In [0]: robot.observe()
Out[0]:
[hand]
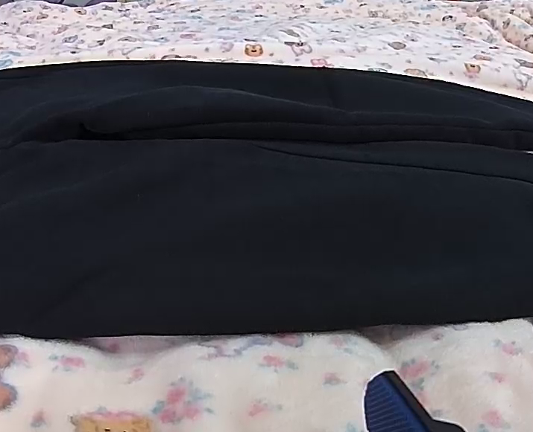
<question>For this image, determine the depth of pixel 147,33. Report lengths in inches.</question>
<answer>Looks like 32.4 inches.</answer>
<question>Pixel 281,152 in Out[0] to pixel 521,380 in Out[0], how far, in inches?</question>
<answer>Estimated: 8.5 inches.</answer>
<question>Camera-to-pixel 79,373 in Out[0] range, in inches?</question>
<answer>It's roughly 5.8 inches from the lens.</answer>
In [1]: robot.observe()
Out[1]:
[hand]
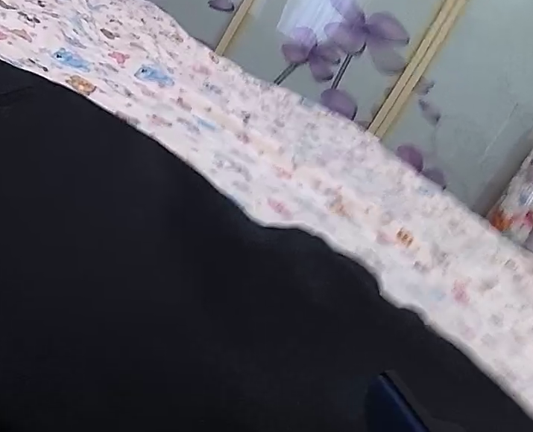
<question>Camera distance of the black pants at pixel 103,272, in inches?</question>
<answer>The black pants at pixel 103,272 sits about 5.9 inches away.</answer>
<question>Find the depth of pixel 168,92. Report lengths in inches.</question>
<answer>Around 21.2 inches.</answer>
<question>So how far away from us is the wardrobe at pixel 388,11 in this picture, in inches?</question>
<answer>About 80.5 inches.</answer>
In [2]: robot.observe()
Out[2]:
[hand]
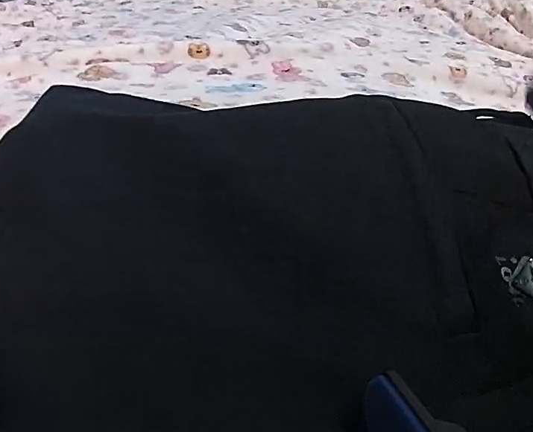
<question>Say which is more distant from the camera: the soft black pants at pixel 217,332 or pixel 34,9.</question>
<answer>Pixel 34,9 sits farther back.</answer>
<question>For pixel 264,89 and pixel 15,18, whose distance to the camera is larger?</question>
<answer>Pixel 15,18 is deeper.</answer>
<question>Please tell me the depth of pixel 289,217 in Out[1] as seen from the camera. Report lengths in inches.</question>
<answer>Somewhere near 15.8 inches.</answer>
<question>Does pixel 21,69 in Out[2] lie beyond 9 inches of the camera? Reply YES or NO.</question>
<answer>YES</answer>
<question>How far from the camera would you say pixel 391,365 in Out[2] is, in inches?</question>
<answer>Depth: 5.1 inches.</answer>
